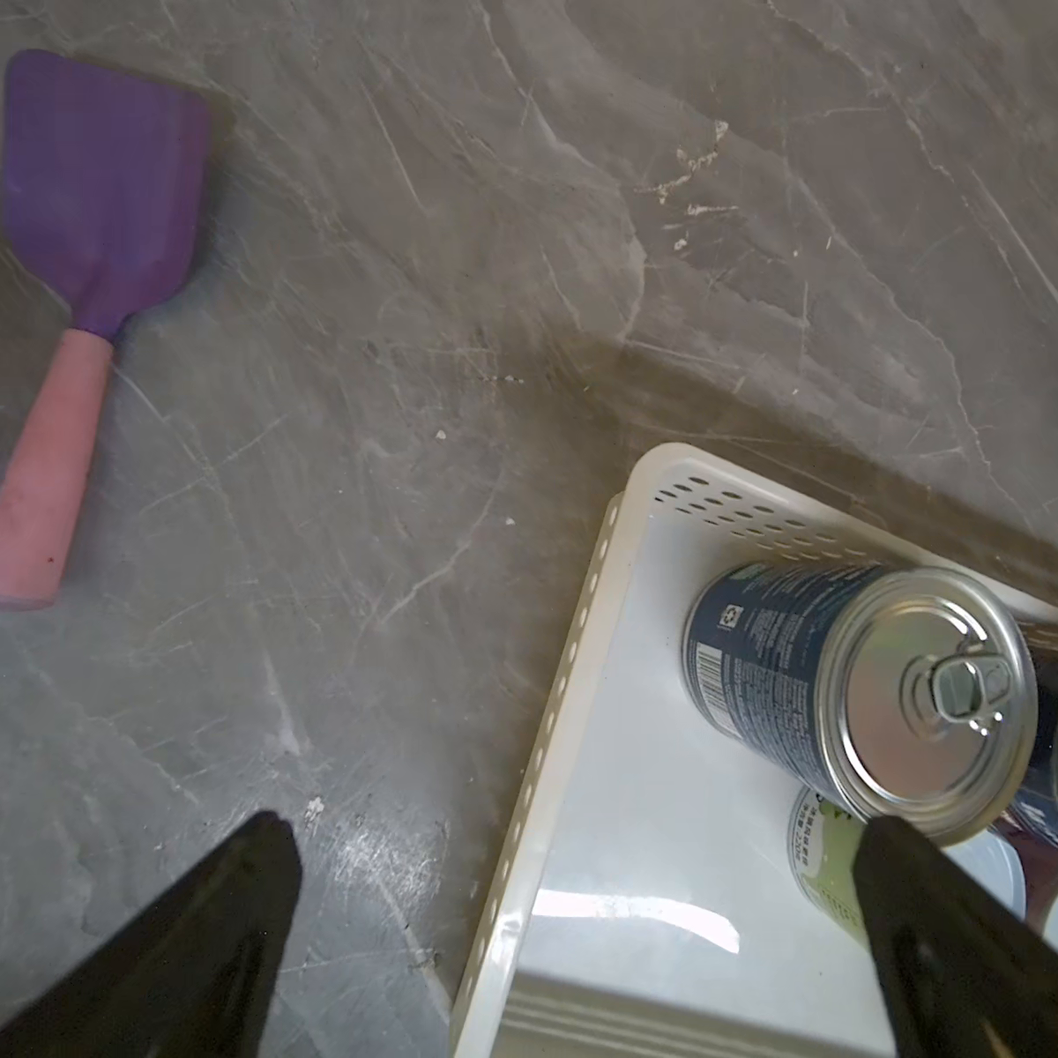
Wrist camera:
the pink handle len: 4.0 inches
